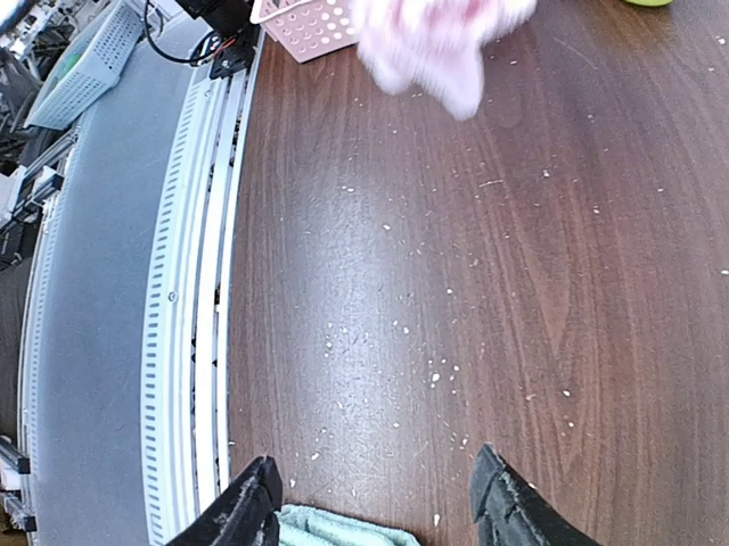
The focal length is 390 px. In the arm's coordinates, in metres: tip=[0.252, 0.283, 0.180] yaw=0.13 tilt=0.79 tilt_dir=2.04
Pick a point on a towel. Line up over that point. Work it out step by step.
Towel: at (308, 526)
Going straight down, the gripper lands at: (455, 425)
Error right in the image ≈ -0.109 m
Error up in the image ≈ -0.081 m
Image right, in the arm's axes = (cos(yaw), sin(yaw)) = (cos(0.13), sin(0.13)) = (0.992, 0.130)
Image up, in the arm's axes = (-sin(yaw), cos(yaw)) = (-0.130, 0.992)
Move = error right * image right + error up * image up = -0.109 * (0.992, 0.130) + (-0.081) * (-0.130, 0.992) = (-0.098, -0.095) m
New position = tip + move = (0.252, 0.283) + (-0.098, -0.095) = (0.154, 0.188) m
Length of the move = sqrt((-0.098)^2 + (-0.095)^2) = 0.136 m
Lined up before the move (within 0.02 m)? 0.136 >= 0.02, so no
